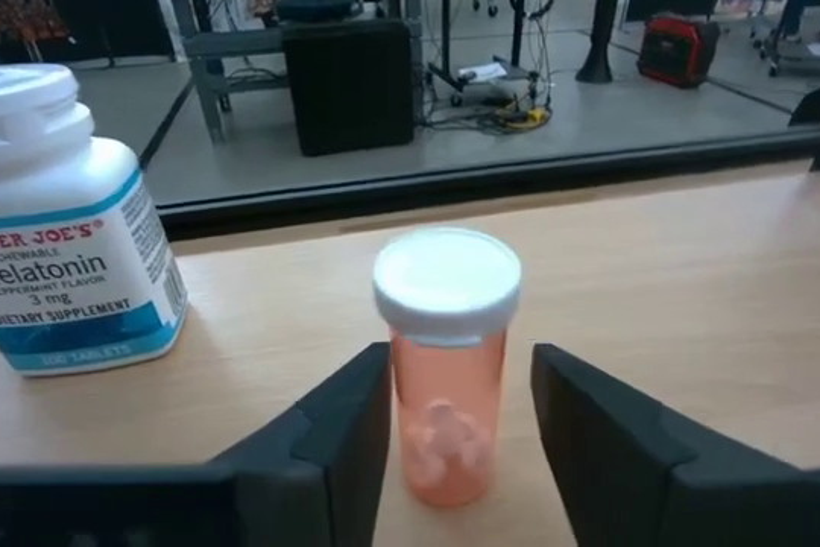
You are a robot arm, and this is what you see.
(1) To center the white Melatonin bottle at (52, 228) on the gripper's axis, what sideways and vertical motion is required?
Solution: Aligning the claw with the white Melatonin bottle at (52, 228) in the end effector's frame takes 10.5 cm left and 2.4 cm up.
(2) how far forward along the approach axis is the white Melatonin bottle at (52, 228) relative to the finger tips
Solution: Looks like 2.6 cm.
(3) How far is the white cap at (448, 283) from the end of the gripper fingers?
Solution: Close to 3.6 cm.
